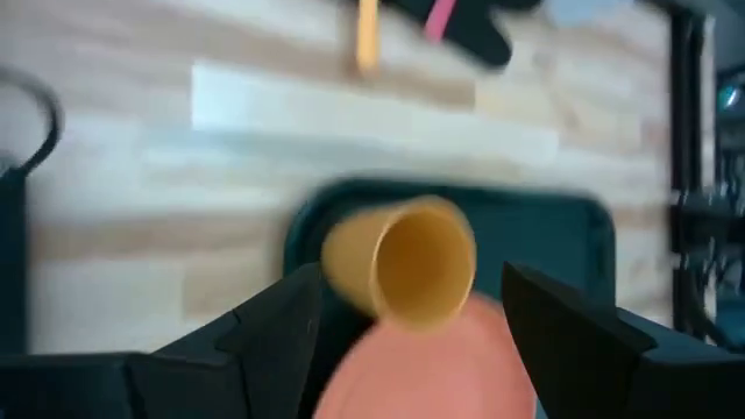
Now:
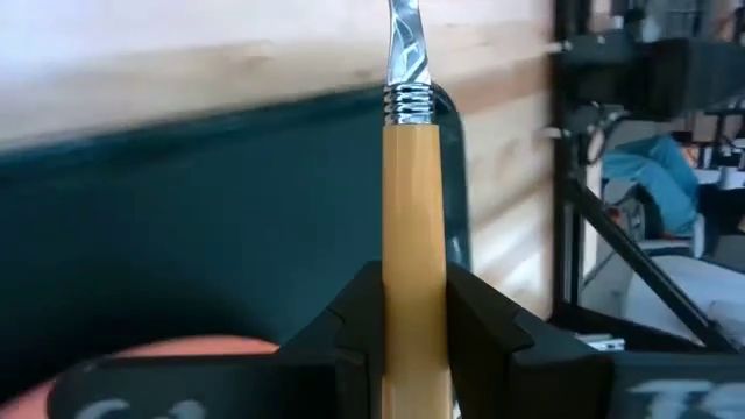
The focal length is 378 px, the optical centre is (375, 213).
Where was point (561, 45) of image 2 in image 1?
[678, 200]
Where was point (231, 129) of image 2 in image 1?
[509, 199]
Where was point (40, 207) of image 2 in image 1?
hidden
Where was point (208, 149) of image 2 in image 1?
[493, 207]
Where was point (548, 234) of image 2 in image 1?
hidden
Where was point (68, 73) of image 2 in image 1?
[456, 158]
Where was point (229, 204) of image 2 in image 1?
[494, 240]
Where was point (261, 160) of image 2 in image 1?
[510, 221]
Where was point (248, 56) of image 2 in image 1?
[515, 166]
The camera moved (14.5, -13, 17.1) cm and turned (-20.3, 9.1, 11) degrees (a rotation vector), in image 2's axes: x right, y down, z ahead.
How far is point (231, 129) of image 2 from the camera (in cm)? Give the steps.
Same point in image 1: (509, 199)
Lens distortion: small
Without the rotation = (509, 199) rotated by (20.3, -9.1, -11) degrees = (435, 40)
Disparity in x = 435 − 231 = 204 px
Pixels from centre = 435 − 375 = 60 px
Depth = (focal length × move right − pixels from centre × move ahead) / disparity = (378 × 14.5 − 60 × 17.1) / 204 = (5481 − 1026) / 204 = 4455 / 204 = 21.8 cm
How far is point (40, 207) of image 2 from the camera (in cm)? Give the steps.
Same point in image 1: hidden, so can't triangulate
Estimated depth ≈ 17.7 cm
